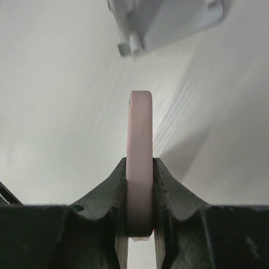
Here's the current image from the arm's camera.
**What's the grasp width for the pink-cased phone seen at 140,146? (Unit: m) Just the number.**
0.012

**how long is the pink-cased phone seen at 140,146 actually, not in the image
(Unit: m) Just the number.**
0.069

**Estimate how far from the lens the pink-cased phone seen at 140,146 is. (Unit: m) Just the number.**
0.110

